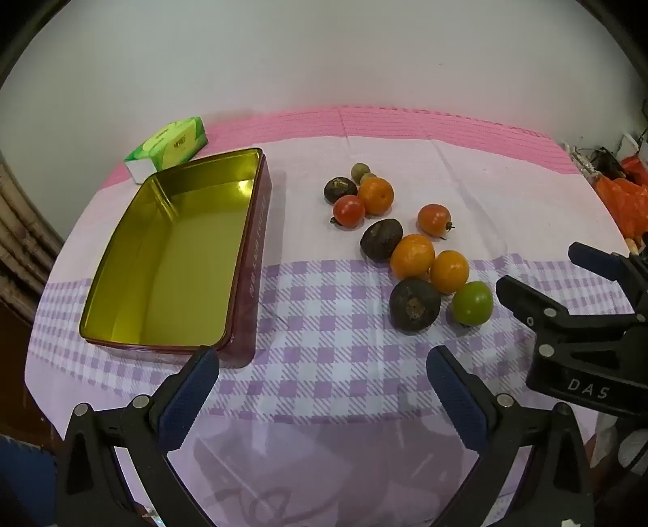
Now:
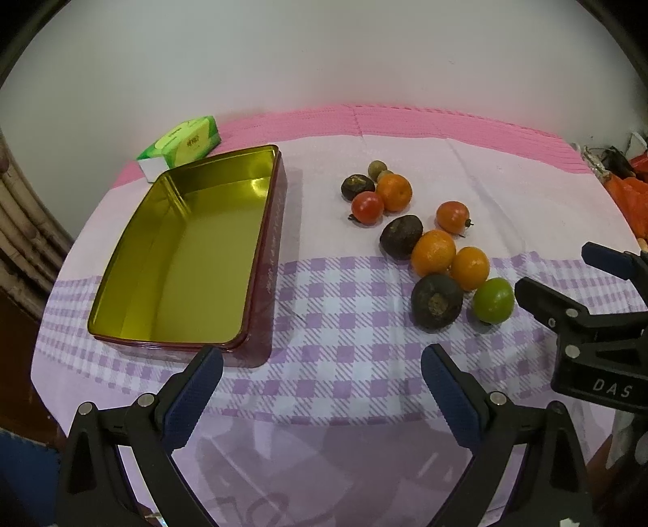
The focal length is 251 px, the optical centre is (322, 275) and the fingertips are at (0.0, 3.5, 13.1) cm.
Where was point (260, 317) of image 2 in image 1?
[243, 320]
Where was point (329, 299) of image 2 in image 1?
[310, 302]
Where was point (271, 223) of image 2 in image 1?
[254, 227]
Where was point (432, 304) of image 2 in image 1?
[409, 307]
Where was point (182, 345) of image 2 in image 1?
[170, 348]
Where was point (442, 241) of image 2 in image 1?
[420, 246]
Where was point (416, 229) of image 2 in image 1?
[396, 234]
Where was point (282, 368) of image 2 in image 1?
[265, 369]
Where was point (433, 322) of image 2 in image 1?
[411, 325]
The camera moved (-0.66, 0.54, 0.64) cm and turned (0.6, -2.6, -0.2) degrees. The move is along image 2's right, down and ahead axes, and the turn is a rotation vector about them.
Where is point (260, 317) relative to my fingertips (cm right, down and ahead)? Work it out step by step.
Match in image 1: (243, 320)
Lens distortion: small
Without the rotation = (243, 320) rotated by (-0.6, 2.6, 0.2) degrees = (255, 322)
Parallax in x = 255 - 260 = -5 px, too small to triangulate
Depth ≈ 17.2 cm
Right of the camera ≈ -4.4 cm
Down from the camera ≈ 3.0 cm
Offset = (right, down, depth) - fingertips = (-4.4, 3.0, 17.2) - (0.0, 3.5, 13.1) = (-4.4, -0.5, 4.1) cm
Between the fingers? no
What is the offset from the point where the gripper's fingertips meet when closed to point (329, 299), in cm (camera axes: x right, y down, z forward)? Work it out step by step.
Match in image 1: (310, 302)
Lens distortion: small
Without the rotation = (310, 302) rotated by (-0.6, 2.6, 0.2) degrees = (321, 305)
Parallax in x = 321 - 329 = -8 px, too small to triangulate
Depth ≈ 20.9 cm
Right of the camera = (x - centre x) * depth / focal length = (329 - 322) * 20.9 / 251 = 0.6 cm
Down from the camera = (y - centre y) * depth / focal length = (299 - 275) * 20.9 / 251 = 2.0 cm
Offset = (right, down, depth) - fingertips = (0.6, 2.0, 20.9) - (0.0, 3.5, 13.1) = (0.6, -1.5, 7.8) cm
Between the fingers? no
